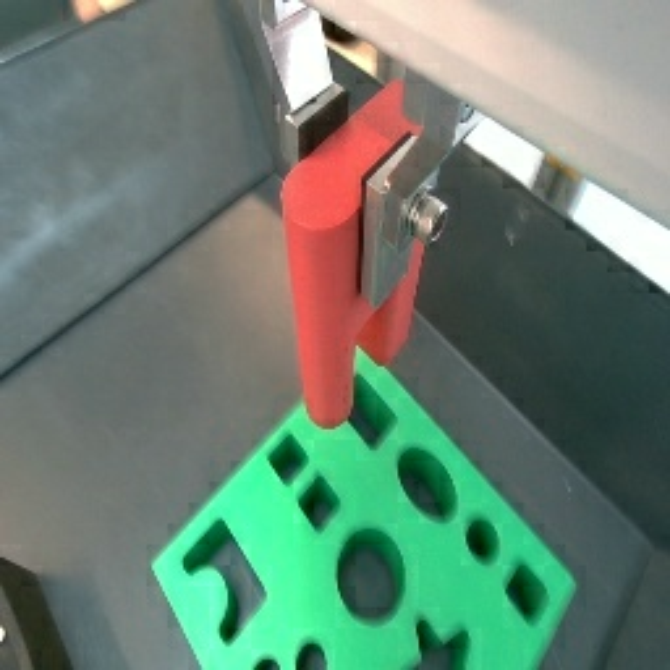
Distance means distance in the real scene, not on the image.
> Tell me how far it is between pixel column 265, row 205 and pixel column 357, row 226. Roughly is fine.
45 centimetres.
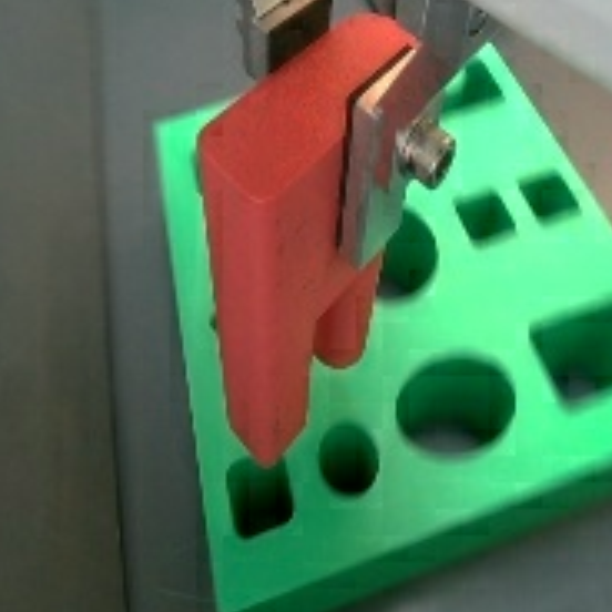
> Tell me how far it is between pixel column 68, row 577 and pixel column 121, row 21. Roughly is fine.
38 centimetres.
